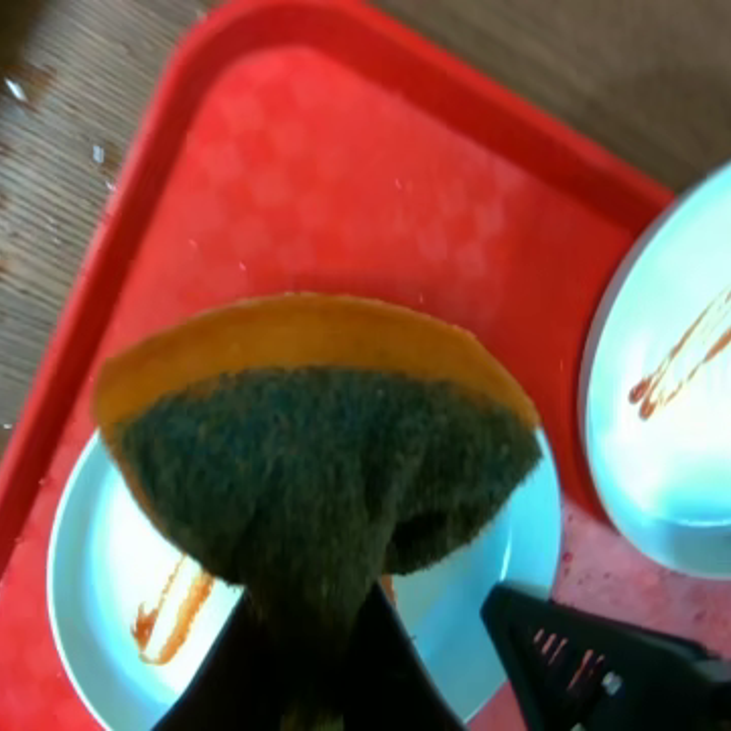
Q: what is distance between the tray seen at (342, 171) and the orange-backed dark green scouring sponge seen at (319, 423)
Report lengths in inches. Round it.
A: Around 7 in, point to point.
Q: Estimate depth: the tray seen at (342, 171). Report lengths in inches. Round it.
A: Around 9 in.
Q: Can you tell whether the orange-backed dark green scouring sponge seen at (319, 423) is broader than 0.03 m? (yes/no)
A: Yes
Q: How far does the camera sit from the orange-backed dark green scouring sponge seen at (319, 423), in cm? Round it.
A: The camera is 8 cm from the orange-backed dark green scouring sponge seen at (319, 423).
